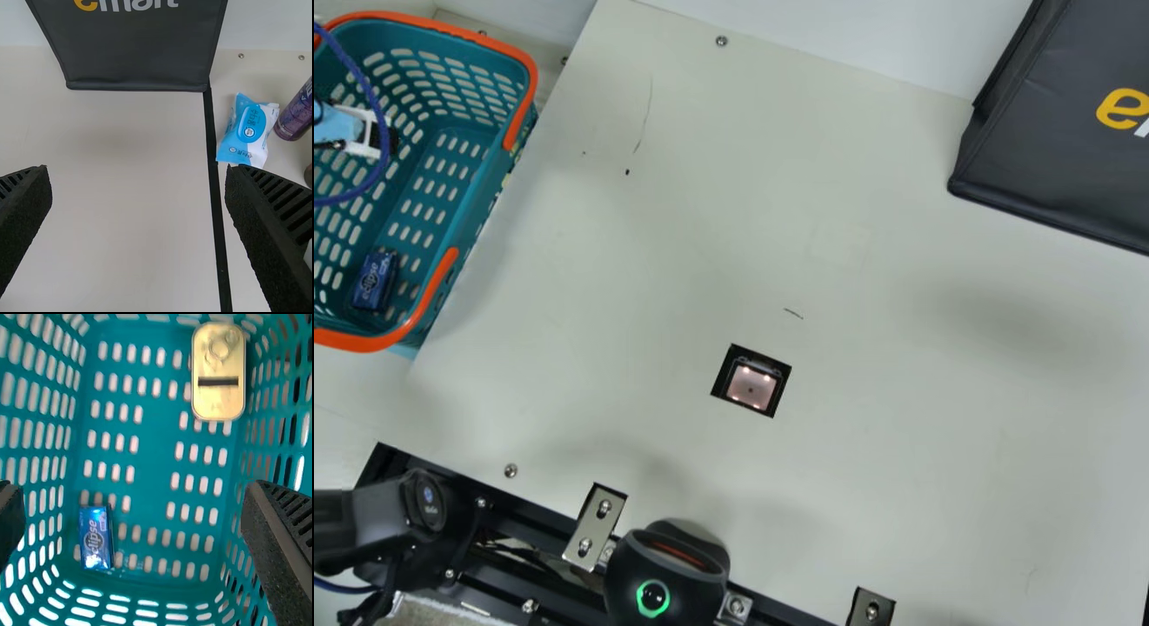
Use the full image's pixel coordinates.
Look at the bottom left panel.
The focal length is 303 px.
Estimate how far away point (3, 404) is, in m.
0.233
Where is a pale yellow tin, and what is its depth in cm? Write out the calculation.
Location: (217, 393)
Edges: (218, 321), (218, 421)
Size in pixels = 421 - 321 = 100 px
Real size: about 10.3 cm
Distance = focal length * real size / size in pixels = 303 * 10.3 / 100 = 31.2 cm
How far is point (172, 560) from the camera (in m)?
0.381
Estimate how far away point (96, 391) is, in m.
0.373
